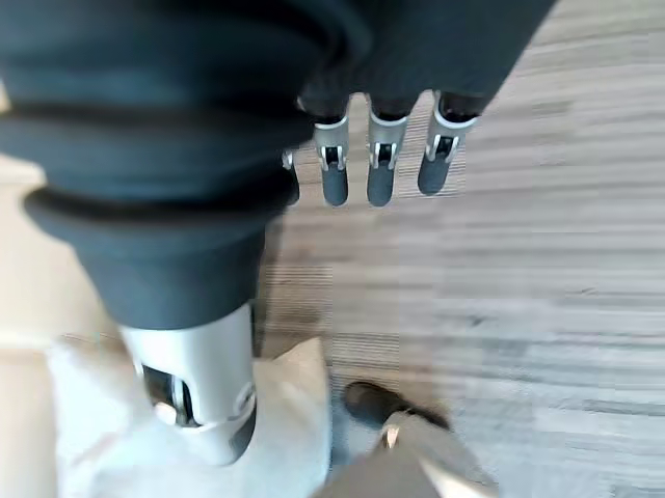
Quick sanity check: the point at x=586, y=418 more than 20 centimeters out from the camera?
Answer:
Yes.
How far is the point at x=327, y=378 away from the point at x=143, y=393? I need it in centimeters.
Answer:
35.7
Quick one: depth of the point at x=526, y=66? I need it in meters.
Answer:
0.675
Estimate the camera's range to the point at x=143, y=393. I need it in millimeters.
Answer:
317
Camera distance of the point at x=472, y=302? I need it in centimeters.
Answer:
57.9
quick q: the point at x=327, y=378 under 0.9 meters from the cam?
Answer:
Yes.
